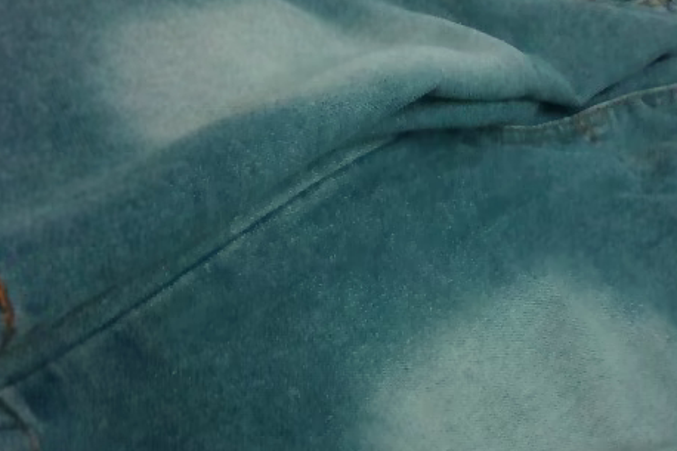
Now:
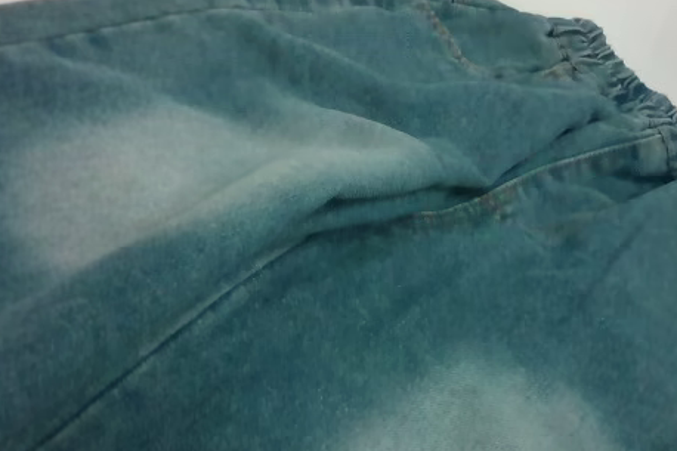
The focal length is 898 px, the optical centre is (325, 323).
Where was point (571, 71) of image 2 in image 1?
[666, 2]
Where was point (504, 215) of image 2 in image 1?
[594, 137]
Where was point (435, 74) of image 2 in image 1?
out of view
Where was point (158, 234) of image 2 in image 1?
[258, 108]
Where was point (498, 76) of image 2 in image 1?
[592, 0]
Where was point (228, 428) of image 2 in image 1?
[315, 312]
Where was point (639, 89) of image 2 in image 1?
out of view
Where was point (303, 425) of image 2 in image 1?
[389, 318]
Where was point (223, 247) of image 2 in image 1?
[322, 128]
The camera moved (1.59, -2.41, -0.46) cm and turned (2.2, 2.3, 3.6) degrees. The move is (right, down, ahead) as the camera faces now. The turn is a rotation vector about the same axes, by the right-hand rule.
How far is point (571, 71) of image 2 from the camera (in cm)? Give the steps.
Match in image 1: (666, 2)
Lens distortion: small
With the camera's turn undone = (666, 2) rotated by (-2.2, -2.3, -3.6) degrees = (602, 25)
Shift in y = 25 - 71 = -46 px
Pixels from centre = 25 - 323 = -298 px
Depth = (focal length · move down - pixels from centre · move ahead) / shift = (898 · (-2.41) - (-298) · (-0.46)) / (-46) = (-2164.18 - 137.08) / (-46) = -2301.26 / (-46) = 50.0 cm
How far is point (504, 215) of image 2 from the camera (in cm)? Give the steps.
Match in image 1: (594, 137)
Lens distortion: small
With the camera's turn undone = (594, 137) rotated by (-2.2, -2.3, -3.6) degrees = (542, 159)
Shift in y = 159 - 215 = -56 px
Pixels from centre = 159 - 323 = -164 px
Depth = (focal length · move down - pixels from centre · move ahead) / shift = (898 · (-2.41) - (-164) · (-0.46)) / (-56) = (-2164.18 - 75.44) / (-56) = -2239.62 / (-56) = 40.0 cm
